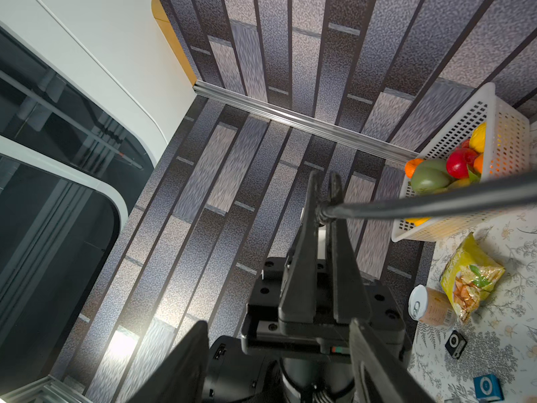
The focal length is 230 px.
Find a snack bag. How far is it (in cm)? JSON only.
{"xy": [471, 274], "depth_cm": 41.9}
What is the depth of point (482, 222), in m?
0.49
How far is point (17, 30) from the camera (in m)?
1.09
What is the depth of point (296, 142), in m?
0.82
